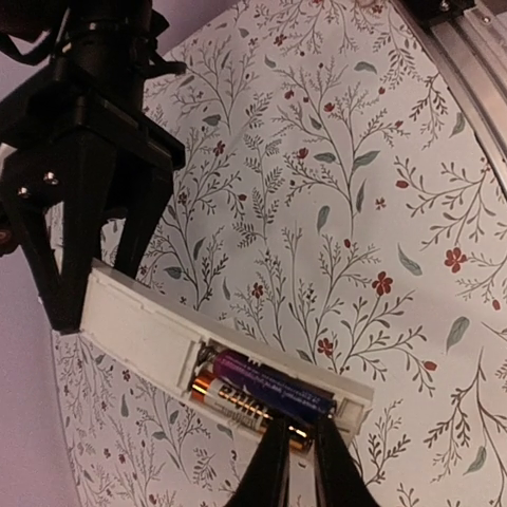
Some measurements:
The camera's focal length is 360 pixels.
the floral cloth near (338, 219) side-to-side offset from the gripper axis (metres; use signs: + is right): 0.03
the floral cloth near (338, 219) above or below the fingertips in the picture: above
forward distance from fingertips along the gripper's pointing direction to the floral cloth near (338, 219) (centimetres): 24
